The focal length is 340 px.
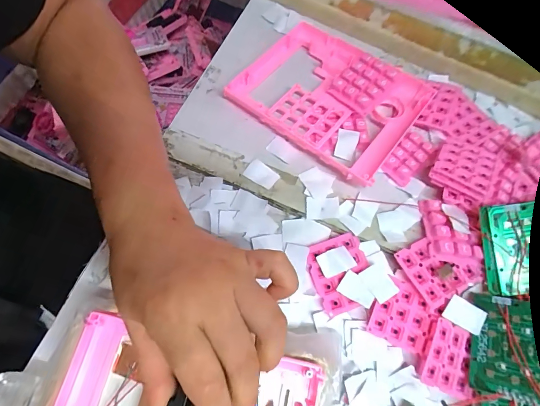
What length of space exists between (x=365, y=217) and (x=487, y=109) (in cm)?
18.5

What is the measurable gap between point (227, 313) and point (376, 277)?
0.491 ft

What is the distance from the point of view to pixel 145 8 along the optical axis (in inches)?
39.39

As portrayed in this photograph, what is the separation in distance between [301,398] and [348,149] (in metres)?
0.21

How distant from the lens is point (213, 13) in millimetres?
1139

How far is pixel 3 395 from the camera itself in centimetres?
22.7

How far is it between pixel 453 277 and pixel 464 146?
0.12 m

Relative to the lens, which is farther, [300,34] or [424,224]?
[300,34]

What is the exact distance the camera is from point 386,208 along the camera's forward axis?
306 millimetres

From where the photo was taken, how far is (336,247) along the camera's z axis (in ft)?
0.95

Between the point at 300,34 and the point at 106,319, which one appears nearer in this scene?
the point at 106,319

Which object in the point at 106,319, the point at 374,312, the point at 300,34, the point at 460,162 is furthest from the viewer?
the point at 300,34

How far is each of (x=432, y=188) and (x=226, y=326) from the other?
0.24m

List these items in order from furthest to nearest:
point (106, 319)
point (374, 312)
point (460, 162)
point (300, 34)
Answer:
1. point (300, 34)
2. point (460, 162)
3. point (374, 312)
4. point (106, 319)

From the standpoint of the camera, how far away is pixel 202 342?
0.17 m

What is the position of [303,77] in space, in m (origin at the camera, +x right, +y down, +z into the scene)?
(0.037, -0.135, 0.365)

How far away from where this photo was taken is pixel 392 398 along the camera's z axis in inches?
10.16

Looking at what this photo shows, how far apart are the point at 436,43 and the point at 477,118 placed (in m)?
0.10

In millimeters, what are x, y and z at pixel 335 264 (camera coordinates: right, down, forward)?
(55, 51, 284)

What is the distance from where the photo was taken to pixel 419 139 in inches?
12.86

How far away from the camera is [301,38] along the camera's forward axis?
14.31 inches

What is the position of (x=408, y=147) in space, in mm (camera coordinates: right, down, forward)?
(132, -53, 323)
